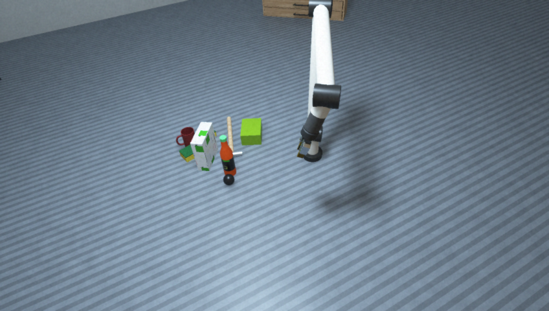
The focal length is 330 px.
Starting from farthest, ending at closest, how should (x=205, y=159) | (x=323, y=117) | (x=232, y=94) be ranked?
(x=232, y=94), (x=205, y=159), (x=323, y=117)

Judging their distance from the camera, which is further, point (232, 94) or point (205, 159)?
point (232, 94)

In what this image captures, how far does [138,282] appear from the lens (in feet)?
4.130

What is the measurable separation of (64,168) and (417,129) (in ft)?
6.208

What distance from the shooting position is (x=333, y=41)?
103.15 inches

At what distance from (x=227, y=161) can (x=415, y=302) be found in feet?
3.114

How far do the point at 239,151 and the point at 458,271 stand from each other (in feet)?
3.570

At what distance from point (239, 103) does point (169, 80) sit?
24.12 inches

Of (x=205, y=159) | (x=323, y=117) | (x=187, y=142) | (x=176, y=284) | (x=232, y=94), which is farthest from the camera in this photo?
(x=232, y=94)

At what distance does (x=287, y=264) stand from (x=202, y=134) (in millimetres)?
722

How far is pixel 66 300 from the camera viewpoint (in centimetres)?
122.5

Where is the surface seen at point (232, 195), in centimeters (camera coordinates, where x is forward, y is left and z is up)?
(154.4, 19.7, -18.5)

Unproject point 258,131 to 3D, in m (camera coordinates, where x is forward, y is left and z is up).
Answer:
(1.759, 0.084, 0.125)

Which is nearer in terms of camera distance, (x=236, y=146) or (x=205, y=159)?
(x=205, y=159)

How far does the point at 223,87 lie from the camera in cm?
222.6

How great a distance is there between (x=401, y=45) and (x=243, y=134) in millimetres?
1548

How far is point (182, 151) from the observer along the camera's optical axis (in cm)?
172.7

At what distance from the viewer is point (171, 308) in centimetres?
118.3

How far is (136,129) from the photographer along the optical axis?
194.1 cm

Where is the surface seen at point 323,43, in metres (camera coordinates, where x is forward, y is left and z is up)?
(1.153, -0.170, 0.391)

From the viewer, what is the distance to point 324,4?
124.4 centimetres

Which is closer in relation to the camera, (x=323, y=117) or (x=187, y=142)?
(x=323, y=117)

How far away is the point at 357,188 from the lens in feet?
5.031
